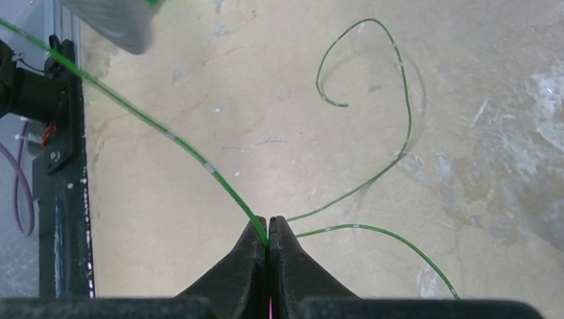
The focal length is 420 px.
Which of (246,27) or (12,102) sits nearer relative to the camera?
(246,27)

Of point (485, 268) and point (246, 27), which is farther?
point (246, 27)

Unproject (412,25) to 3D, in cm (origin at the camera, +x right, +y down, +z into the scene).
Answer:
(9.1, -9.3, 29.7)

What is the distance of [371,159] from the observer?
0.292 m

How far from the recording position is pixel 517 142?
241 mm

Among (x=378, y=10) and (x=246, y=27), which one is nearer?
(x=378, y=10)

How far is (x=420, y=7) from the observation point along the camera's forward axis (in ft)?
0.976

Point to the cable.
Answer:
[190,149]

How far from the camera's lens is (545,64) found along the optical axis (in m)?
0.242

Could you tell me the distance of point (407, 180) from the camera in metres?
0.274

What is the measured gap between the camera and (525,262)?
0.224 m

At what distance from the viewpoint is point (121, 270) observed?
0.433 meters

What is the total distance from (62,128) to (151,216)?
0.764ft

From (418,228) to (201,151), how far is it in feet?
0.717

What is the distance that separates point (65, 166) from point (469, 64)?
0.495 m

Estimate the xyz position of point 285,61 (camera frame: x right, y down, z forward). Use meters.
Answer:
(0.002, -0.083, 0.361)

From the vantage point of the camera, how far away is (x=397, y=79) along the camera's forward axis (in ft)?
0.968

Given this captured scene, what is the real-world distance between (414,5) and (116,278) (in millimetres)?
383
